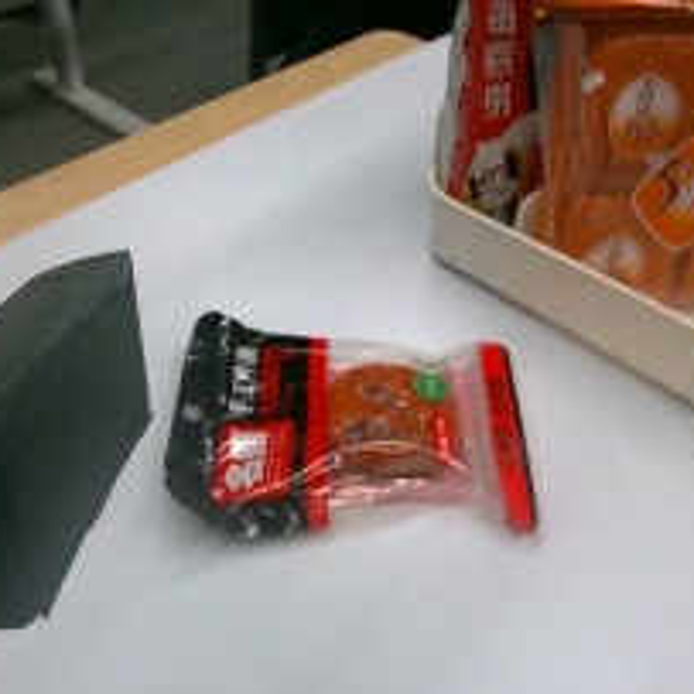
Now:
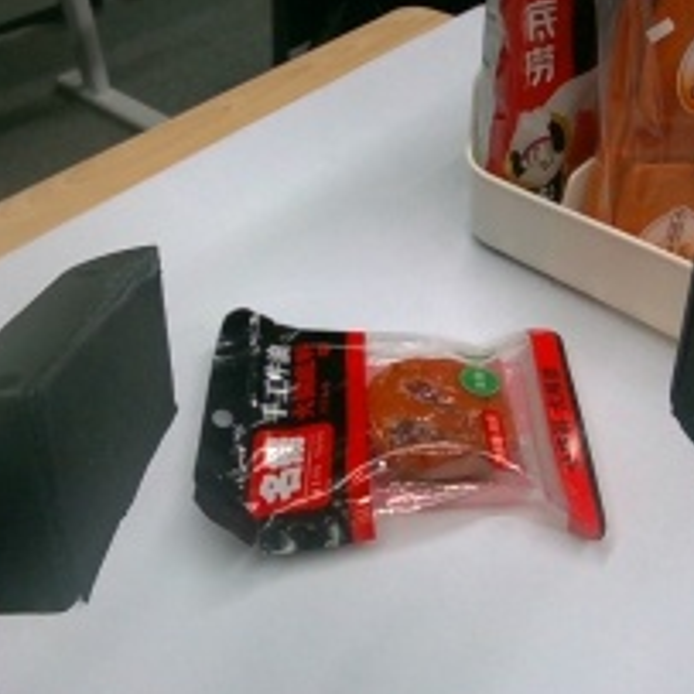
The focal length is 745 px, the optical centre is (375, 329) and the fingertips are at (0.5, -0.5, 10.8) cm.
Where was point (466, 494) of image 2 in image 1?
[414, 488]
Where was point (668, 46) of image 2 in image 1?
[601, 94]
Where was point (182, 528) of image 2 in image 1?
[153, 510]
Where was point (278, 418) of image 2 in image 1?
[244, 414]
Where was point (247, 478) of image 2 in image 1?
[214, 468]
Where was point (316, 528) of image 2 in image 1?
[276, 514]
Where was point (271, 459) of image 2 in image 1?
[236, 451]
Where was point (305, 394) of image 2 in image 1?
[270, 393]
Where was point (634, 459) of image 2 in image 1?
[566, 463]
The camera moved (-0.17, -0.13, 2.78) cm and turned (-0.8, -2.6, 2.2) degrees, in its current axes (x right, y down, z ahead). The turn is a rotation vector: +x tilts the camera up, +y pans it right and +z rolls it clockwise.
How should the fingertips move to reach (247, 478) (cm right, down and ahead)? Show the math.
Same point in image 1: (214, 468)
Lens distortion: small
With the camera's turn undone = (214, 468) rotated by (0.8, 2.6, -2.2) degrees = (255, 461)
Shift in y = 461 - 478 = -17 px
Pixels from centre = 461 - 329 = 132 px
Depth = (focal length * move down - pixels from centre * move ahead) / shift = (745 * (-0.13) - 132 * 2.78) / (-17) = (-96.85 - 366.96) / (-17) = -463.81 / (-17) = 27.3 cm
Right of the camera = (x - centre x) * depth / focal length = (247 - 375) * 27.3 / 745 = -4.7 cm
Down from the camera = (y - centre y) * depth / focal length = (478 - 329) * 27.3 / 745 = 5.5 cm
Offset = (right, down, depth) - fingertips = (-4.7, 5.5, 27.3) - (0.5, -0.5, 10.8) = (-5.2, 6.0, 16.5) cm
Between the fingers? no
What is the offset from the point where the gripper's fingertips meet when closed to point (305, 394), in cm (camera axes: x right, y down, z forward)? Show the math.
Same point in image 1: (270, 393)
Lens distortion: small
With the camera's turn undone = (270, 393) rotated by (0.8, 2.6, -2.2) degrees = (307, 386)
Shift in y = 386 - 394 = -8 px, too small to triangulate
Depth by eye ≈ 31.5 cm
Right of the camera = (x - centre x) * depth / focal length = (305 - 375) * 31.5 / 745 = -3.0 cm
Down from the camera = (y - centre y) * depth / focal length = (394 - 329) * 31.5 / 745 = 2.7 cm
Offset = (right, down, depth) - fingertips = (-3.0, 2.7, 31.5) - (0.5, -0.5, 10.8) = (-3.5, 3.2, 20.7) cm
Between the fingers? no
